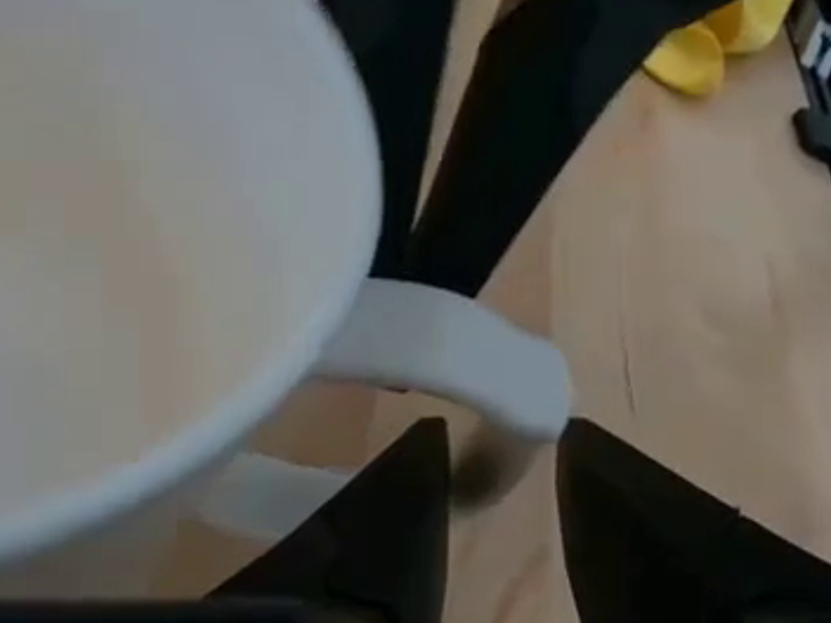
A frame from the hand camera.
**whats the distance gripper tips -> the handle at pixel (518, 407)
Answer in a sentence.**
The separation between the fingertips and the handle at pixel (518, 407) measures 2.7 cm.

